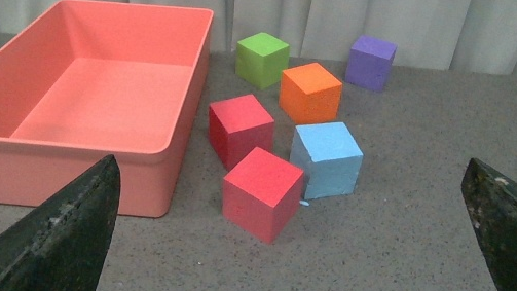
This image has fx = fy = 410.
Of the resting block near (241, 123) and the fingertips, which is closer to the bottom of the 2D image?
the fingertips
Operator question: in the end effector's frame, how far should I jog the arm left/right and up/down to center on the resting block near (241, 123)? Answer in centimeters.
1.8 centimetres to the left; 19.4 centimetres down
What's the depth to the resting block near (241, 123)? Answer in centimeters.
approx. 47.2 centimetres
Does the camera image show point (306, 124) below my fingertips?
no
